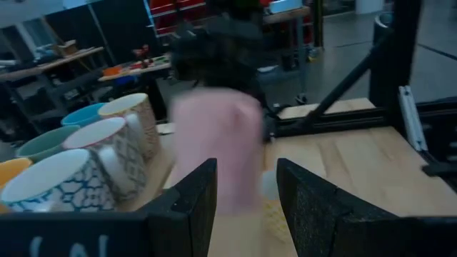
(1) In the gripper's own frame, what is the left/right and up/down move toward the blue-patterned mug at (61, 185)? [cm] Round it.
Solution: To face the blue-patterned mug at (61, 185) head-on, the hand should translate 17 cm to the left and 7 cm down.
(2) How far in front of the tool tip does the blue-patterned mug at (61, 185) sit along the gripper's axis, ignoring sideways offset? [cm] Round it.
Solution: Moving straight along its axis, the tool tip reaches the level of the blue-patterned mug at (61, 185) after 9 cm.
